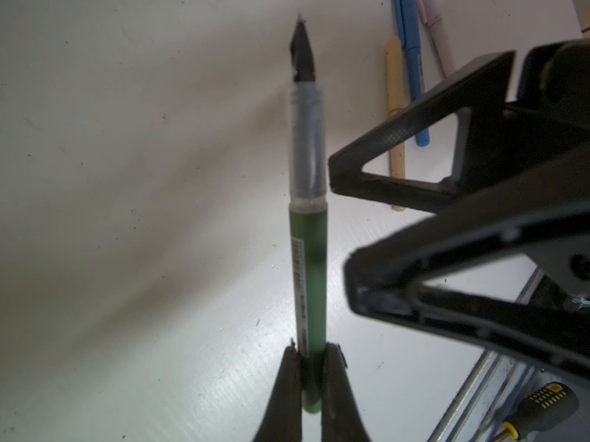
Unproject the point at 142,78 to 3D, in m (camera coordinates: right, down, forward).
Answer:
(-0.087, -0.077, 0.148)

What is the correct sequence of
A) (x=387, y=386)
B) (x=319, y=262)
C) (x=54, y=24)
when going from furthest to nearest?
(x=387, y=386)
(x=54, y=24)
(x=319, y=262)

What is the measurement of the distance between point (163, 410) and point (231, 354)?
0.143ft

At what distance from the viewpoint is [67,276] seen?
5.31 inches

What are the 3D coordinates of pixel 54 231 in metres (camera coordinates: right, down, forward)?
(-0.121, 0.005, 0.134)

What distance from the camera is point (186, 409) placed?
152 millimetres

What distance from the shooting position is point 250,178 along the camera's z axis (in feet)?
0.550

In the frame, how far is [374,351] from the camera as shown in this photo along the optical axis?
199 mm

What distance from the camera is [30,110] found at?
0.433ft

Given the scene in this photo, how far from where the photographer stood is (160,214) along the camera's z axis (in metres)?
0.150

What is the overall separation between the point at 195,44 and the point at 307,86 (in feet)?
0.460

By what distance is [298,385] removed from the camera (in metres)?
0.073

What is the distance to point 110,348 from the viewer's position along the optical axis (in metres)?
0.140

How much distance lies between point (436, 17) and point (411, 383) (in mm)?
319

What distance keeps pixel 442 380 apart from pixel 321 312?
228 mm

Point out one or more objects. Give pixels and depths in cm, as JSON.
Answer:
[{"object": "tan pen", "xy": [393, 76], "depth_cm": 20.6}, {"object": "green pen", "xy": [310, 268], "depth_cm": 7.3}]

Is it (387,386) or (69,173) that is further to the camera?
(387,386)

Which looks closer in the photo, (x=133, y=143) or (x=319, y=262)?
(x=319, y=262)
